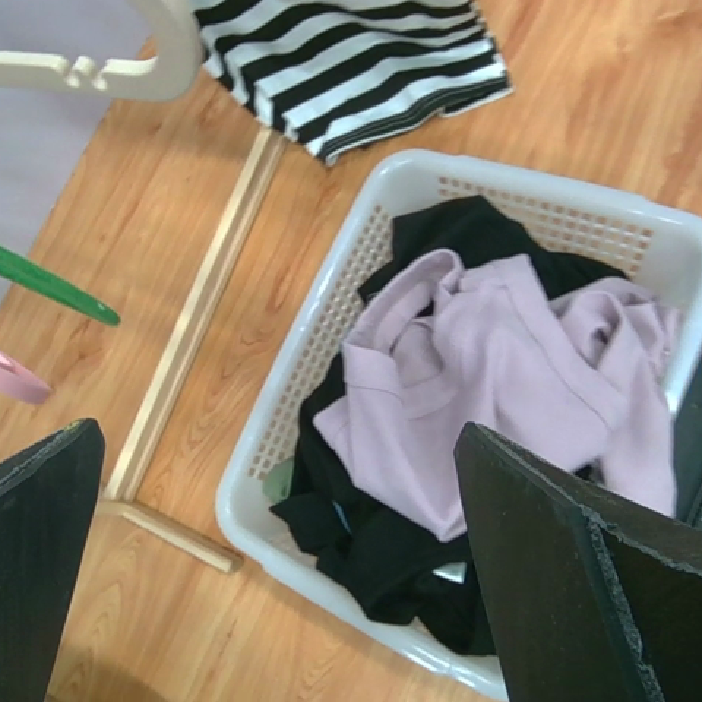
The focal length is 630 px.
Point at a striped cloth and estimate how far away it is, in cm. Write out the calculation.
Pixel: (344, 69)
Endpoints: (221, 82), (509, 82)
Span in pixels = 509 - 221 = 288 px
True span: about 27.8 cm
Depth = focal length * true span / span in pixels = 630 * 27.8 / 288 = 60.8 cm
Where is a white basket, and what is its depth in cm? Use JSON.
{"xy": [582, 218], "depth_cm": 46.8}
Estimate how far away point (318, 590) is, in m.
0.442
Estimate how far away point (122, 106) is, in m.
0.793
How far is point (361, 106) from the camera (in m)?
0.647
